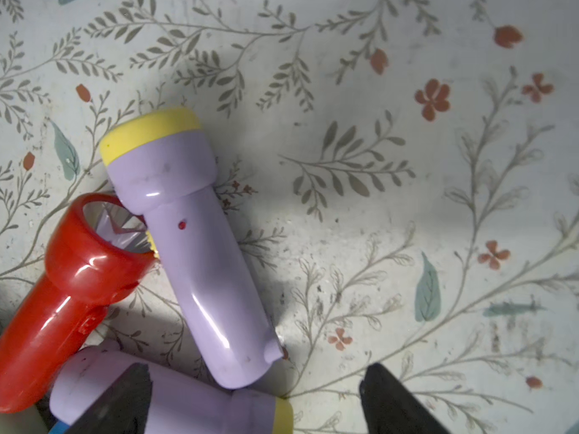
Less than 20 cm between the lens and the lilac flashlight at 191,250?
Yep.
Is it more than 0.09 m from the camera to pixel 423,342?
Yep.
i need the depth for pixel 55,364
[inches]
~5.3 in.
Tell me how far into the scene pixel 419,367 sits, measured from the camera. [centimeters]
~16.3 cm.
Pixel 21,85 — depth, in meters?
~0.140 m.
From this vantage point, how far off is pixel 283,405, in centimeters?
~14.6 cm.
